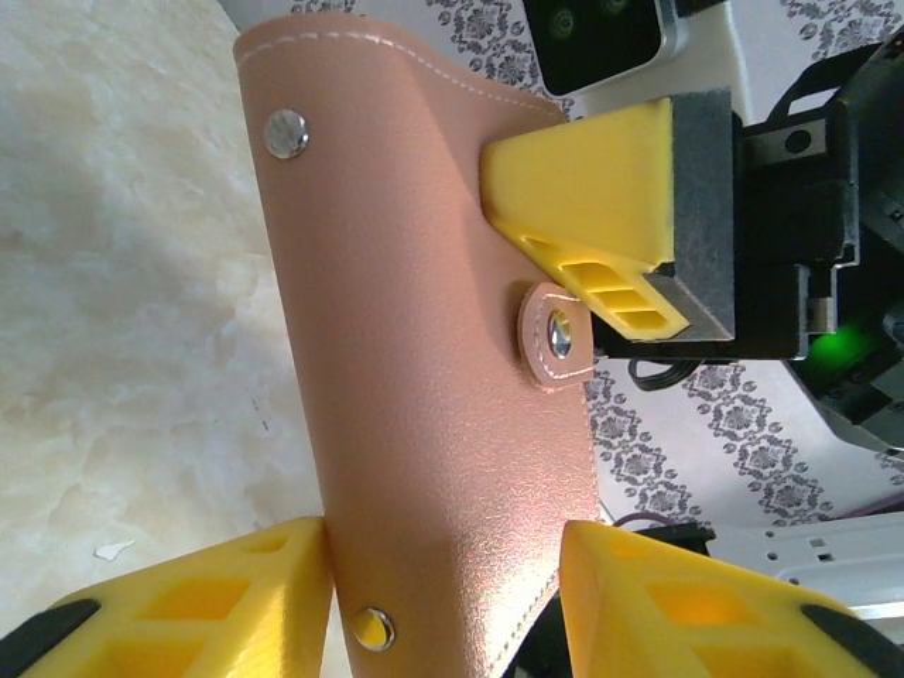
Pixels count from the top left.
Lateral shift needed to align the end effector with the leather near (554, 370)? Right by 2.2cm.
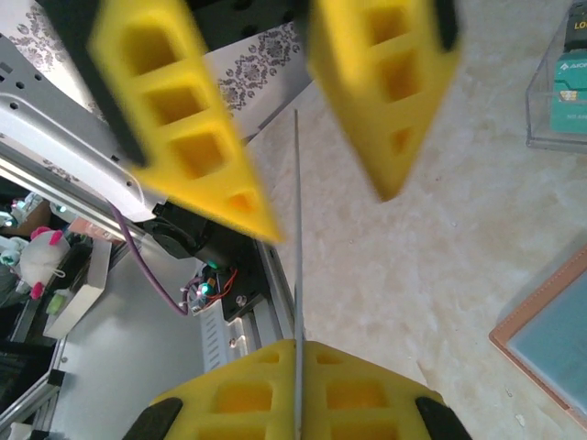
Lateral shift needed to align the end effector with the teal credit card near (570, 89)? Right by 20.7cm.
